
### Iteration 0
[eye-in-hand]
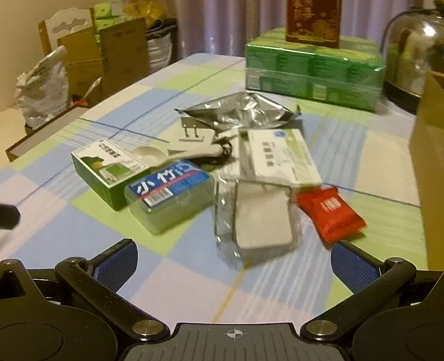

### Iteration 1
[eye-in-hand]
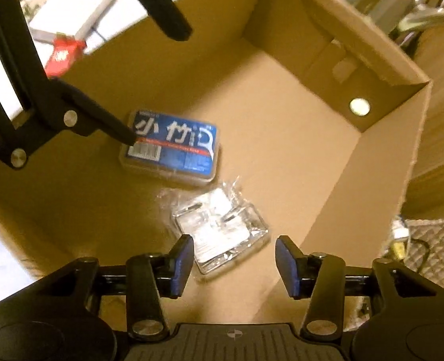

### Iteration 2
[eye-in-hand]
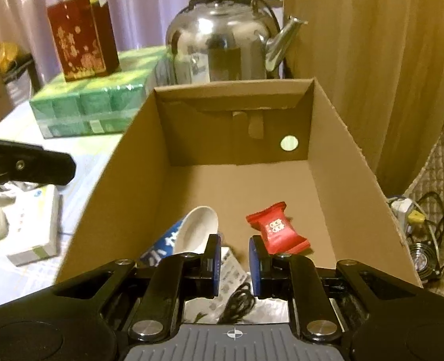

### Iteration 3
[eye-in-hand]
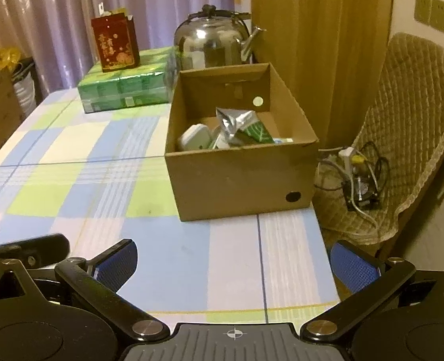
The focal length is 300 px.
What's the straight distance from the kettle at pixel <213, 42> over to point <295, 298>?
about 67.8 cm

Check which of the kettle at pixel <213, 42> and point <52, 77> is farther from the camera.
point <52, 77>

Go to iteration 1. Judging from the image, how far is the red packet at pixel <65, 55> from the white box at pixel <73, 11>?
about 6.7 cm

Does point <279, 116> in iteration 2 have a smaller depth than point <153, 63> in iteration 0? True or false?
true

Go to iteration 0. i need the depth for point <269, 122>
about 41.5 cm

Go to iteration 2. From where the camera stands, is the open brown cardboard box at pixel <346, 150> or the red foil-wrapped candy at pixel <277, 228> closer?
the open brown cardboard box

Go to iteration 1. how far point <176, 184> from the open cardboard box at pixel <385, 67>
about 24.7 cm

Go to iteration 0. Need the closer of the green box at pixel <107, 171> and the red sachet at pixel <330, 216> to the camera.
the red sachet

